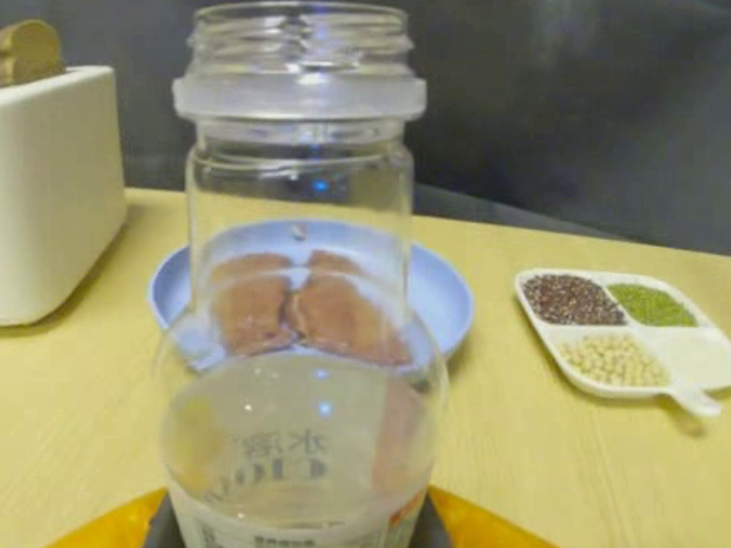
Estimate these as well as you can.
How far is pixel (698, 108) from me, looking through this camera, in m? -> 0.545
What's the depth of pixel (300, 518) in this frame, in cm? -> 9.1
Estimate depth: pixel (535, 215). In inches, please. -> 26.4
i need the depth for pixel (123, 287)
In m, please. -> 0.363
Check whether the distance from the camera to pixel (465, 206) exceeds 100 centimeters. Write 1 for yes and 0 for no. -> 0
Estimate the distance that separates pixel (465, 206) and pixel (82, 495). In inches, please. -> 23.1
